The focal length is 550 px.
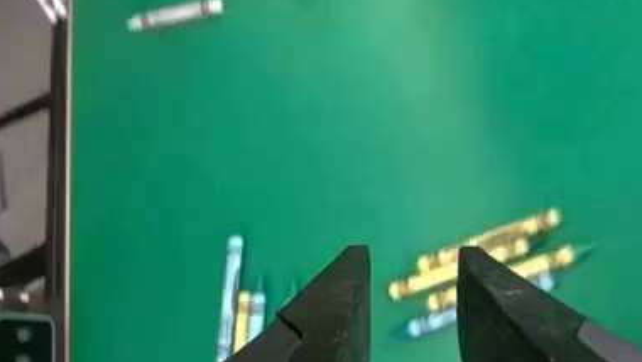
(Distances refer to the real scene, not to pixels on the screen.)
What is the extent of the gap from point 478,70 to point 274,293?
18.3 centimetres

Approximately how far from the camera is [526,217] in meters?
0.283

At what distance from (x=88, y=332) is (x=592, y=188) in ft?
1.114

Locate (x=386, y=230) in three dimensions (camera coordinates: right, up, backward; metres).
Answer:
(0.038, -0.029, -0.317)

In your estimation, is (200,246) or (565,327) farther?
(200,246)

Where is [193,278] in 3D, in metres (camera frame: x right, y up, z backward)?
(-0.082, -0.064, -0.368)

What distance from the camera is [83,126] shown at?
0.468 metres

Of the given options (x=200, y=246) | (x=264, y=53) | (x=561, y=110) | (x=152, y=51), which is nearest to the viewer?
(x=561, y=110)

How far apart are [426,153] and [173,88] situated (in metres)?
0.217

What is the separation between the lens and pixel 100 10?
1.677 ft

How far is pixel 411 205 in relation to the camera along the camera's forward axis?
0.315m

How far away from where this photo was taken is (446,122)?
32.2 cm

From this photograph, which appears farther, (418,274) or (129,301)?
(129,301)

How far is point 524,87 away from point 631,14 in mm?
71

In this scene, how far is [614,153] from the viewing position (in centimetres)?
27.2

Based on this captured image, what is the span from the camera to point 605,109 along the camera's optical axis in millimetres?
282

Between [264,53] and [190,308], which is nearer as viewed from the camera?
[190,308]

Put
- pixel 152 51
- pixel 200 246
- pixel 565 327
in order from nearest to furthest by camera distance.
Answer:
pixel 565 327
pixel 200 246
pixel 152 51

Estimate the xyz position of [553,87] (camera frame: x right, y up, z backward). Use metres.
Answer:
(0.131, 0.053, -0.299)

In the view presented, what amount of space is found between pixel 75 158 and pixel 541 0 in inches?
14.53

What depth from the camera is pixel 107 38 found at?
493mm

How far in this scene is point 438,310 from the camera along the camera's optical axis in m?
0.284

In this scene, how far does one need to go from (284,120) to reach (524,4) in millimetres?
171
